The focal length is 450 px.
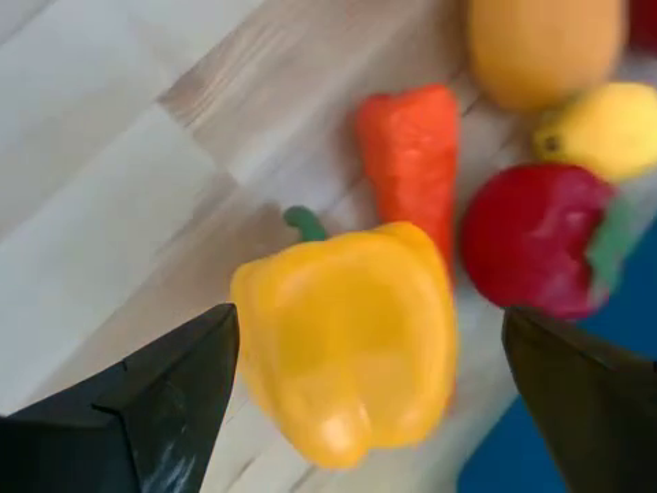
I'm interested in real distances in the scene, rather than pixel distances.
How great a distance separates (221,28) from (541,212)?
0.140 m

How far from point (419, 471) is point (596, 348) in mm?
176

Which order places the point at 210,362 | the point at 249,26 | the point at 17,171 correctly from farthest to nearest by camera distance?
the point at 249,26, the point at 17,171, the point at 210,362

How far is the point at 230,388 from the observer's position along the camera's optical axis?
100 mm

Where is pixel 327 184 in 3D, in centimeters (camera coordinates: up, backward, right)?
(2.7, -19.1, 0.0)

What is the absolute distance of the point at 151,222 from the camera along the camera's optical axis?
0.553 ft

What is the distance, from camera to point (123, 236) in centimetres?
16.6

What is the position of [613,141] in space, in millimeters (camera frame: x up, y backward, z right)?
(46, -191, 124)

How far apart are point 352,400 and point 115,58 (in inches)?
5.62

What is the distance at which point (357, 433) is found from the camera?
0.137m

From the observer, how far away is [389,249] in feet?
0.437

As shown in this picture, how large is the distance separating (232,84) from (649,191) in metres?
0.246

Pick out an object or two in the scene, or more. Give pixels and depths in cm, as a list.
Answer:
- carrot (408, 148): 17.0 cm
- yellow pepper (349, 336): 12.8 cm

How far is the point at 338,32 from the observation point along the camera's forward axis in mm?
185

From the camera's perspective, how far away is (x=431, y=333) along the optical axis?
0.137 meters

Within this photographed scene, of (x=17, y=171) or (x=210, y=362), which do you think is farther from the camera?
(x=17, y=171)

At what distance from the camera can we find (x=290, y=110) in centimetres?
18.2

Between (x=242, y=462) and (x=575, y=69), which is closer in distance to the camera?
(x=575, y=69)
